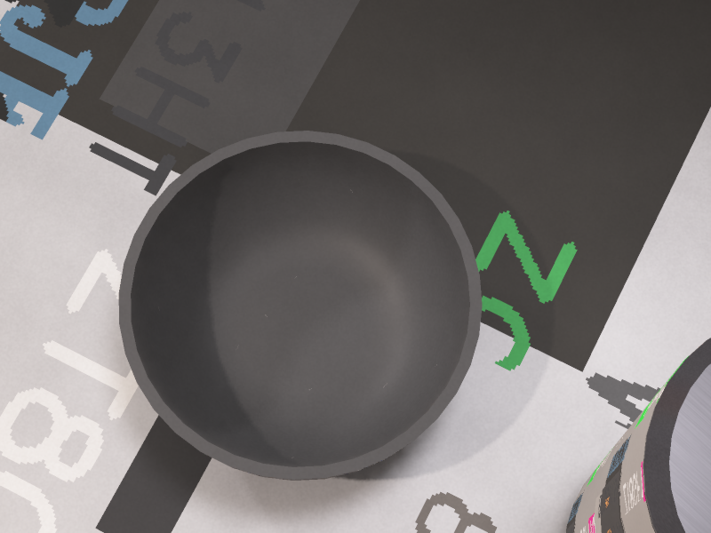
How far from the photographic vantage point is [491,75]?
468 millimetres

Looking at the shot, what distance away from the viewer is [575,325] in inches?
17.56

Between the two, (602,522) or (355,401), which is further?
(355,401)

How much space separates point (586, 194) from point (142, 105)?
0.12m

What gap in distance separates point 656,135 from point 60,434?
7.13 inches

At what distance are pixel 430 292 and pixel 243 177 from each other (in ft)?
0.19

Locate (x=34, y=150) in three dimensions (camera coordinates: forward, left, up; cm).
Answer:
(45.9, 8.8, 3.2)

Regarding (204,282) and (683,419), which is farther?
(204,282)

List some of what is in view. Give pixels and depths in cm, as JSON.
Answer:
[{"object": "bowl", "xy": [299, 305], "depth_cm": 44.2}]

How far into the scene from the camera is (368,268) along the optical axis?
445 mm

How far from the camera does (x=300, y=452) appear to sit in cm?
42.2

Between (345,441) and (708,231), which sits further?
(708,231)

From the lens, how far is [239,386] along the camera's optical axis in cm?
43.6

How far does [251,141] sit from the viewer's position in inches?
16.80

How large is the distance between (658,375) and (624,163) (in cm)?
6.0

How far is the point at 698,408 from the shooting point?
315mm

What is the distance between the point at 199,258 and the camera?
1.442ft

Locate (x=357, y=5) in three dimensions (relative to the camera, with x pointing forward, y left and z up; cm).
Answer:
(47.3, -0.1, 7.4)
